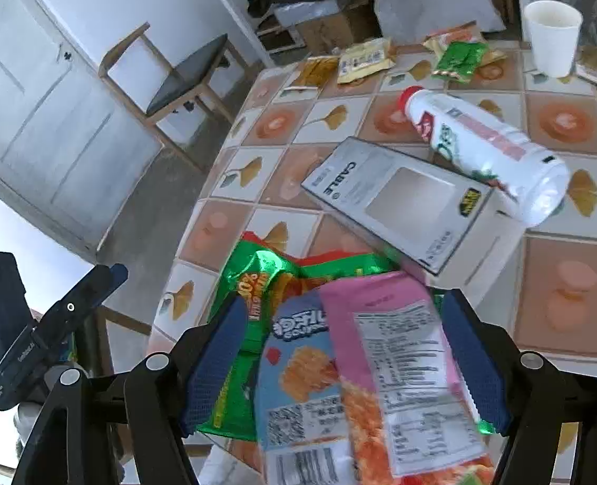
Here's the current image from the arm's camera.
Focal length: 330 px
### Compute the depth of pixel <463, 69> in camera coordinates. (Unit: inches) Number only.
12.2

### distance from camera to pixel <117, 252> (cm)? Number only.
156.9

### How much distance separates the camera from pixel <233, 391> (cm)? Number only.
20.6

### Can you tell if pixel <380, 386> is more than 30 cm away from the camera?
Nope.

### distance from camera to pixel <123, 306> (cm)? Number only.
132.7

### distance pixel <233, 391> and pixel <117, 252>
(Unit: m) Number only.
1.661

